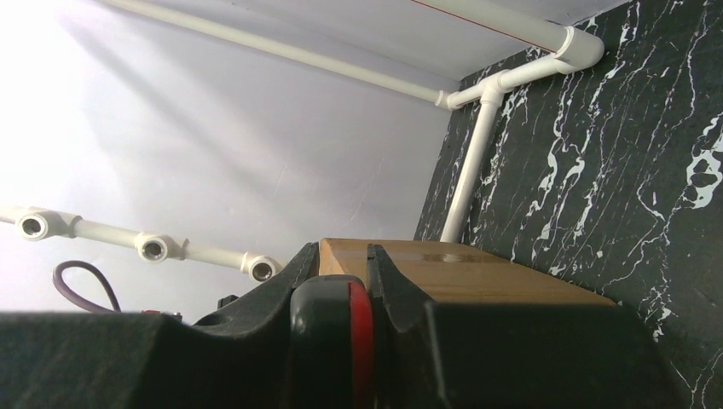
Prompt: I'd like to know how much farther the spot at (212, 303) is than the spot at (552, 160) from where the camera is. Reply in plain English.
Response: The depth gap between the spot at (552, 160) and the farther spot at (212, 303) is 16.7 in.

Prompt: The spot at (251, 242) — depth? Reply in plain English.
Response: Relative to the camera, the spot at (251, 242) sits at a depth of 33.1 in.

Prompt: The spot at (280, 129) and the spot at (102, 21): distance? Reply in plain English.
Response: The real-world distance between the spot at (280, 129) and the spot at (102, 21) is approximately 16.0 in.

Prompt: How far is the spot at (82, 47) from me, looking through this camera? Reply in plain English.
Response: Measured from the camera, the spot at (82, 47) is 29.1 in away.

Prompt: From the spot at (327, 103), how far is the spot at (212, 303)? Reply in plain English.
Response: The estimated distance from the spot at (212, 303) to the spot at (327, 103) is 20.8 in.

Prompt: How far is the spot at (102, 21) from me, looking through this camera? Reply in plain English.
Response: The image puts the spot at (102, 21) at a depth of 29.0 in.

